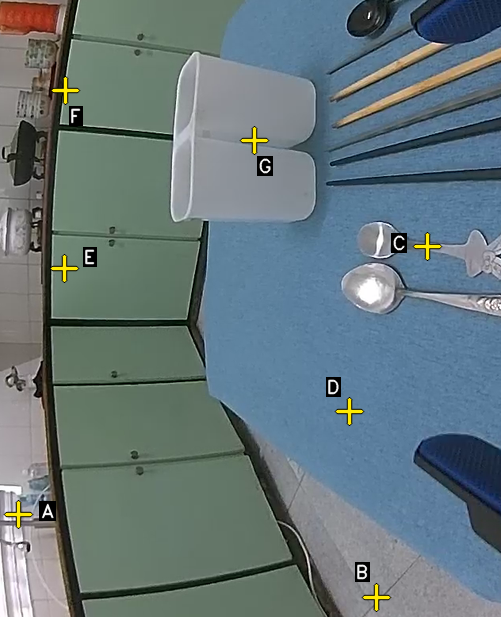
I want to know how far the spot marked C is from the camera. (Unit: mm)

305

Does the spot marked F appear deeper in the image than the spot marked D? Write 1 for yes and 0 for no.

1

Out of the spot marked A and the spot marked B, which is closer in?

spot marked B

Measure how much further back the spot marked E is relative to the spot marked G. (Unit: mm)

1648

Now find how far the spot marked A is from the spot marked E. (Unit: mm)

1133

